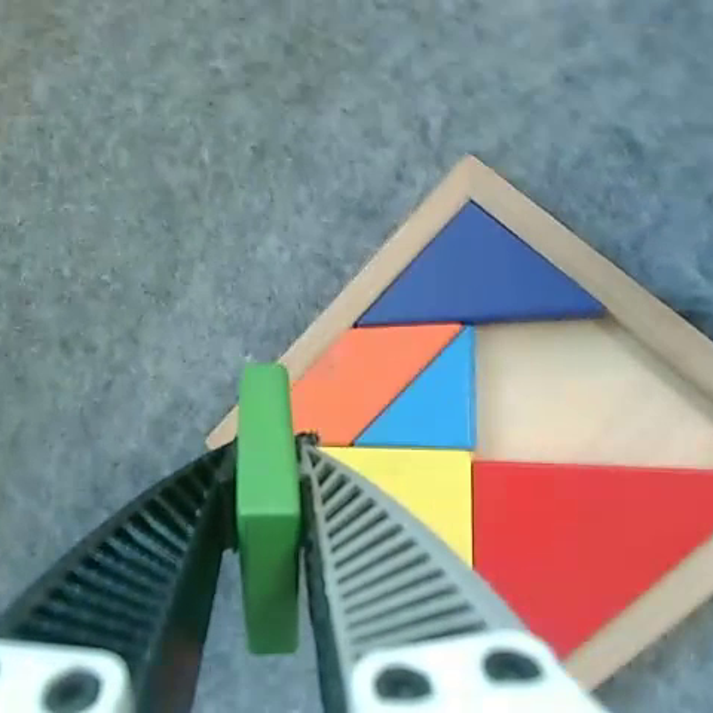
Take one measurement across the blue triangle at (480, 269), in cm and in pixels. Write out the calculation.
Physical size ≈ 3.3 cm
Opposite edges: (479, 207), (481, 322)
Size in pixels = √((481 − 479)² + (322 − 207)²) = 115 px
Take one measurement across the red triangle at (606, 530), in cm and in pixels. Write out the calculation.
Physical size ≈ 3.9 cm
Opposite edges: (603, 623), (609, 467)
Size in pixels = √((609 − 603)² + (623 − 467)²) = 156 px
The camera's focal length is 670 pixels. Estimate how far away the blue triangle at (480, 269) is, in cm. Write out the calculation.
Distance = focal length × physical size ÷ size in pixels = 670 × 3.3 ÷ 115 = 19.2 cm
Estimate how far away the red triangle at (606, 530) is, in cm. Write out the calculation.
Distance = focal length × physical size ÷ size in pixels = 670 × 3.9 ÷ 156 = 16.8 cm
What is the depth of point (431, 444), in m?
0.190
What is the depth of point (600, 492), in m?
0.172
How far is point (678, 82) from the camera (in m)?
0.179
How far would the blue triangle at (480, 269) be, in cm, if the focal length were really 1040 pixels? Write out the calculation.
Distance = focal length × physical size ÷ size in pixels = 1040 × 3.3 ÷ 115 = 29.8 cm
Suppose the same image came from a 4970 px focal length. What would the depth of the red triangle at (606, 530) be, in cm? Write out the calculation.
Distance = focal length × physical size ÷ size in pixels = 4970 × 3.9 ÷ 156 = 124.2 cm
